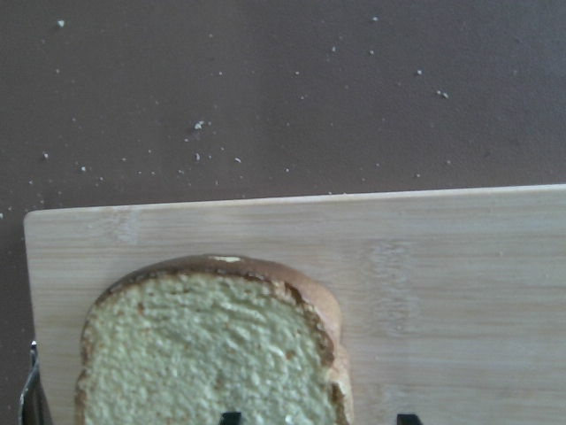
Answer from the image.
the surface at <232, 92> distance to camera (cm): 17.9
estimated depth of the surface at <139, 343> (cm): 15.9
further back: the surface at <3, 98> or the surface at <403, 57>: surface at <3, 98>
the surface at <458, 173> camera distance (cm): 16.4
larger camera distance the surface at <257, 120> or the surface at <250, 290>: surface at <257, 120>
